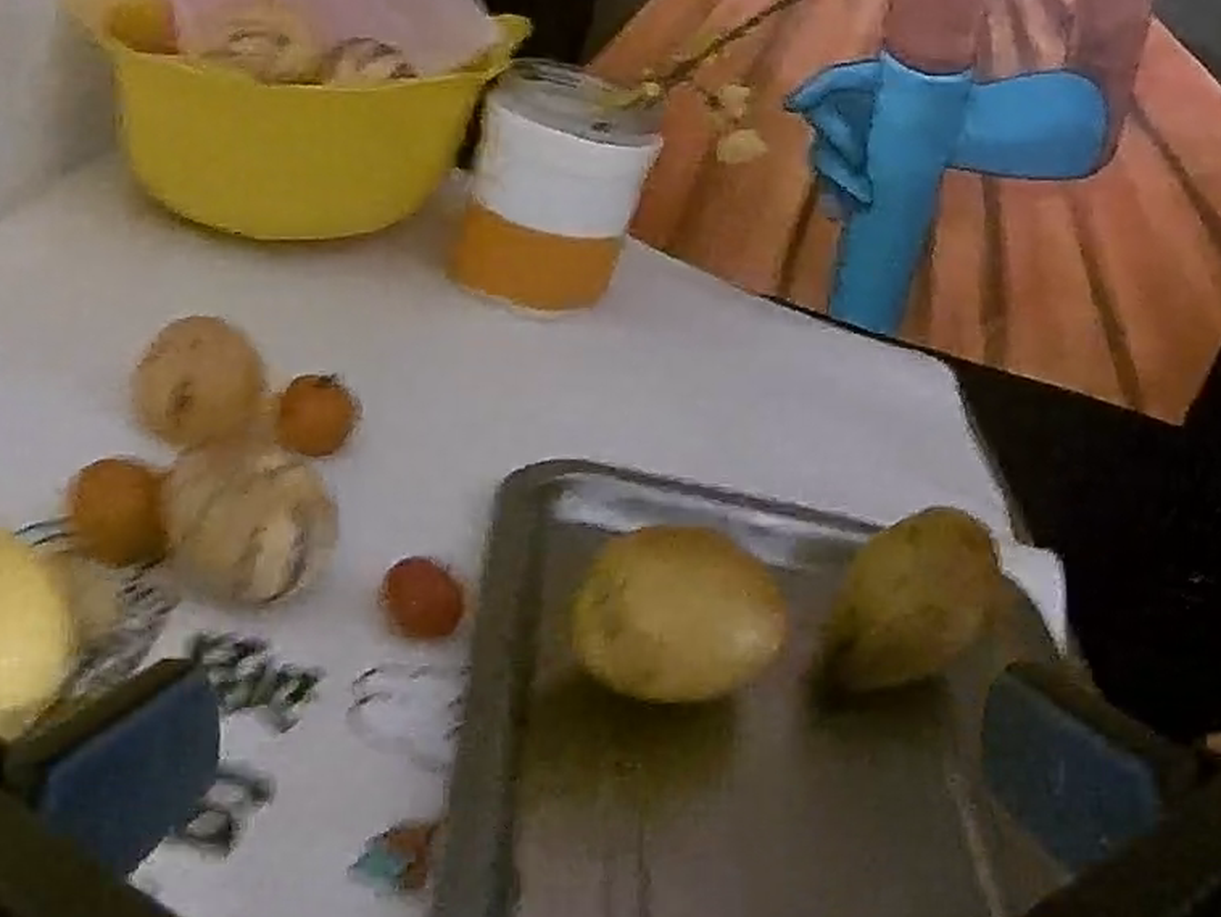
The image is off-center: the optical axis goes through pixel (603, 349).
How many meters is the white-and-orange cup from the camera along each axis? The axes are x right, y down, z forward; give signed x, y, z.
[-0.020, -0.078, 0.535]
